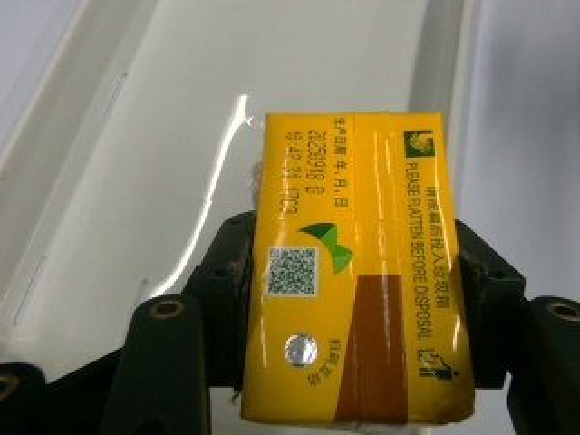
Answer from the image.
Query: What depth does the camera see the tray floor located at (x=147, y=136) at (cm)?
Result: 22.5
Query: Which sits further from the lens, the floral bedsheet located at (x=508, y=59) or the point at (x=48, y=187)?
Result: Not visible.
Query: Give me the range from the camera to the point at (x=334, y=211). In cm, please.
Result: 8.4
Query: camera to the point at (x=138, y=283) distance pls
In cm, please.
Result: 19.8
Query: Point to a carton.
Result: (x=357, y=272)
